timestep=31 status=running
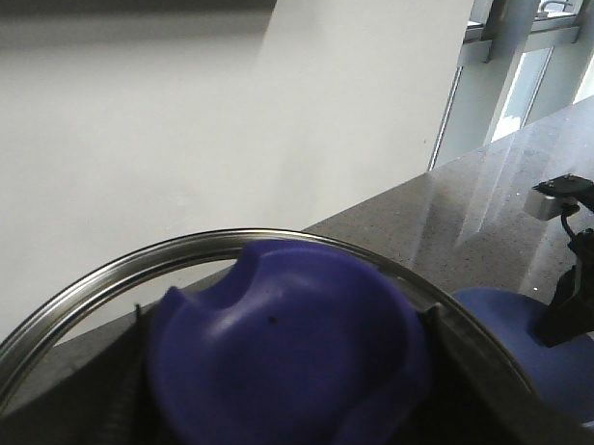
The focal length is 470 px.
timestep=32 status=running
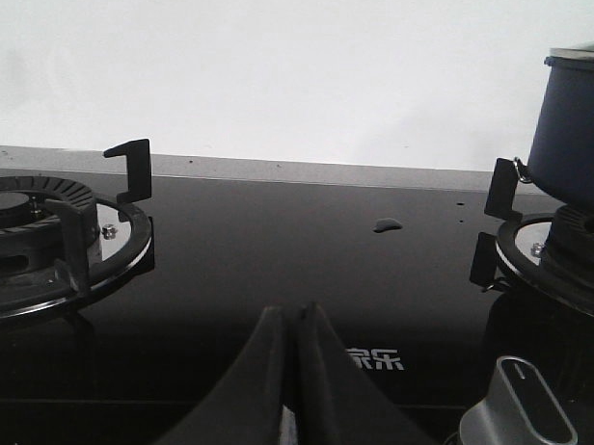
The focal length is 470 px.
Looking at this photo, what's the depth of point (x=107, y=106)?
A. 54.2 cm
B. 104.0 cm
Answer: A
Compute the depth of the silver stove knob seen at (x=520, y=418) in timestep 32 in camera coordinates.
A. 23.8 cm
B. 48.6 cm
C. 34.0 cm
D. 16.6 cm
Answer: D
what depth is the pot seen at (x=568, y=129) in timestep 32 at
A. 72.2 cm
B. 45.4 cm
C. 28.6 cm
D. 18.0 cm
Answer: C
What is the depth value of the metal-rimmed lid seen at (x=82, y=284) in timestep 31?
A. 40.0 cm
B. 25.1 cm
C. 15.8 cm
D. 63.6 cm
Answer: C
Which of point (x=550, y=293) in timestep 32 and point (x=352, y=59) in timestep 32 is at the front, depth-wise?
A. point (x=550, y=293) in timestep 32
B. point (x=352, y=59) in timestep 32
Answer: A
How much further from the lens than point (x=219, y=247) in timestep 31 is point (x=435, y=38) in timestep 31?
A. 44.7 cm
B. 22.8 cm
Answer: A
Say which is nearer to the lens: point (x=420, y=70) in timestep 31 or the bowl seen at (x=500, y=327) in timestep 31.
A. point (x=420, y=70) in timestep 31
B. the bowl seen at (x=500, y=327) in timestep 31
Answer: B
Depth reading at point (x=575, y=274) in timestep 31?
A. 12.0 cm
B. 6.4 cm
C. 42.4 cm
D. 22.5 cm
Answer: C
